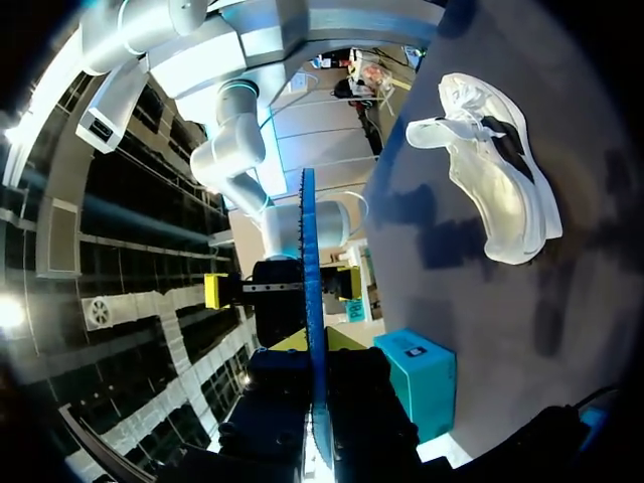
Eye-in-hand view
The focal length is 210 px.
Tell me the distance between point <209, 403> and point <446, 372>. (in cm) Taking depth into account, point <209, 403> and point <446, 372> are 623.3 centimetres apart.
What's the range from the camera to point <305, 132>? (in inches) From the lens, point <305, 132> is about 91.6 inches away.
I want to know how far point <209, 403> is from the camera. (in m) Point <209, 403> appears at a camera distance of 3.991 metres.
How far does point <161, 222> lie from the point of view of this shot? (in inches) The z-distance from the camera to point <161, 222> is 154.0 inches.
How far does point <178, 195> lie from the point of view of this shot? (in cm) In this image, the depth of point <178, 195> is roughly 458.8 centimetres.
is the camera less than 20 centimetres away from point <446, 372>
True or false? False
